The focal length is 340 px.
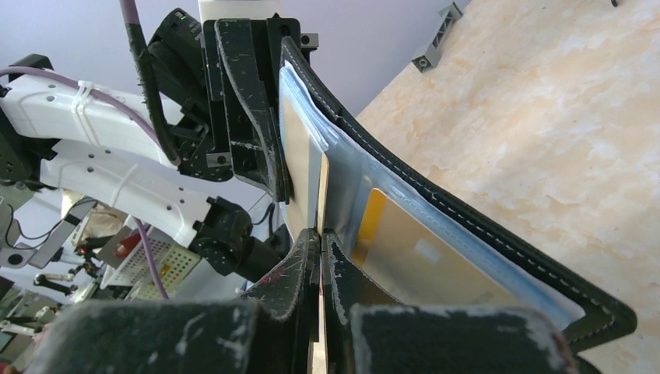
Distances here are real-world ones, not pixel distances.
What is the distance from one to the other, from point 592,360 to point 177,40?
1.195 ft

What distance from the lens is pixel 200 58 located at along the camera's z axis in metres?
0.281

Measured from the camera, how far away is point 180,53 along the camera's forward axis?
0.276m

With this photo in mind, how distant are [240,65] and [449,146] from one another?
0.948ft

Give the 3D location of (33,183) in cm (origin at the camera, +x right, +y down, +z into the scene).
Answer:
(-36.1, -0.7, 40.5)

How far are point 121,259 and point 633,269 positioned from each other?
38.19 inches

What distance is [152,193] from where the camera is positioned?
0.441 m

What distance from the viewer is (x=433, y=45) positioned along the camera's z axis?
574 mm

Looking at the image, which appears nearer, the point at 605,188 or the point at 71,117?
the point at 605,188

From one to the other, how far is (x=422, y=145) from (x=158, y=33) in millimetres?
328

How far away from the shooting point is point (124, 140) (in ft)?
1.150

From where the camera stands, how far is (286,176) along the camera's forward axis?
0.172m

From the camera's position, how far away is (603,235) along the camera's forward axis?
0.749ft

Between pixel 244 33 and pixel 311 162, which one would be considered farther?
pixel 244 33

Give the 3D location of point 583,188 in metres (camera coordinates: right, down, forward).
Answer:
(0.196, -0.001, 0.258)

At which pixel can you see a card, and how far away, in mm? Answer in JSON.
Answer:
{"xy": [322, 187], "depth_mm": 137}

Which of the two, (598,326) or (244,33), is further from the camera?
(244,33)

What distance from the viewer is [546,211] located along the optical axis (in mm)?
269
